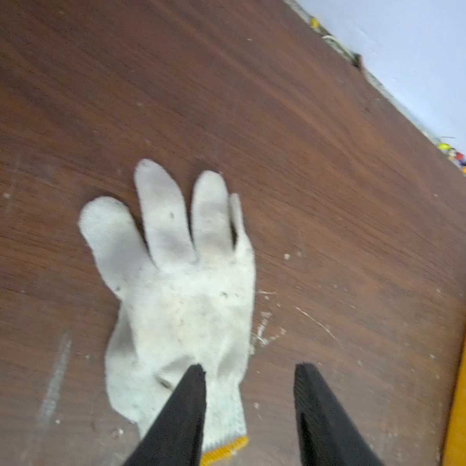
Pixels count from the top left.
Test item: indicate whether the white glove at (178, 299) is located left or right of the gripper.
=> left
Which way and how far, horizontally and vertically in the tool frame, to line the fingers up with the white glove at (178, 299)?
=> left by 4.8 cm, then down by 3.5 cm
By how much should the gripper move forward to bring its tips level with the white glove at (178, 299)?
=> 8.1 cm
